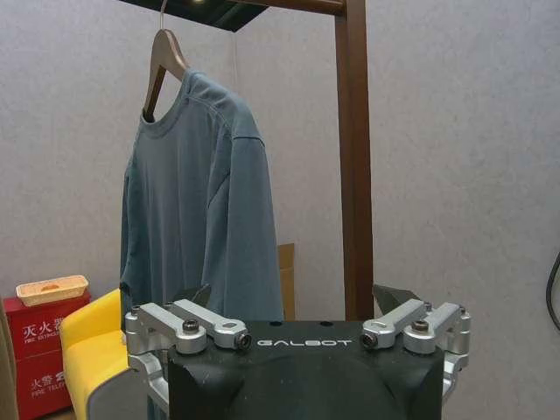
A string stretched from the spot at (420,159) to the clothes rack at pixel (353,157) would measure 724 mm.
The depth of the clothes rack at pixel (353,157) is 454 mm.
The actual distance between the spot at (529,372) and the spot at (403,227) is close to 541 mm.
From the spot at (514,339) to the spot at (336,187) it is 809 mm.
The segment joining the spot at (86,395) and the spot at (488,321) has a length of 1242 mm.
In this image, the depth of the spot at (336,187) is roughly 1362 mm.
Measured from the camera, the spot at (529,372) is 844 mm away.
